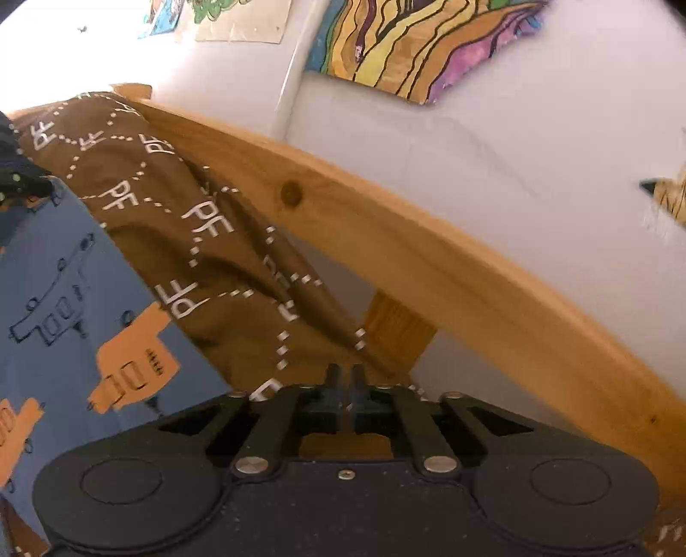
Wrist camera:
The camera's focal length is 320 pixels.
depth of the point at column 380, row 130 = 228 mm
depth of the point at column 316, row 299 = 205 mm
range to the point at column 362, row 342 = 197 mm
